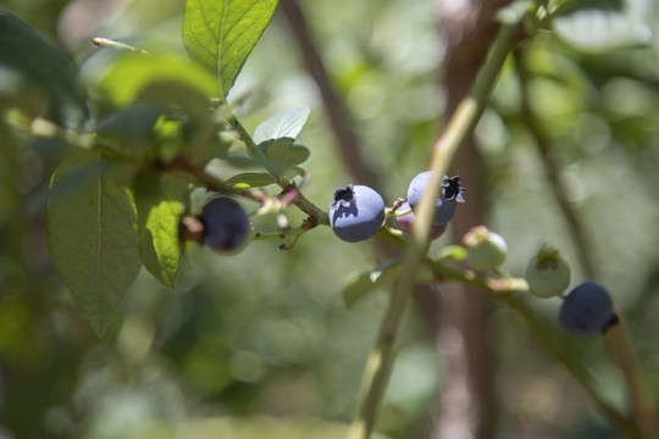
the green leaf at [92, 235] - width	0.02 m.
the green leaf at [92, 235] size along longest axis	0.04 m.
the unripe green berry at [547, 273] grasp width	0.01 m.
max dimension of the berry cluster at [374, 215]	0.09 m.
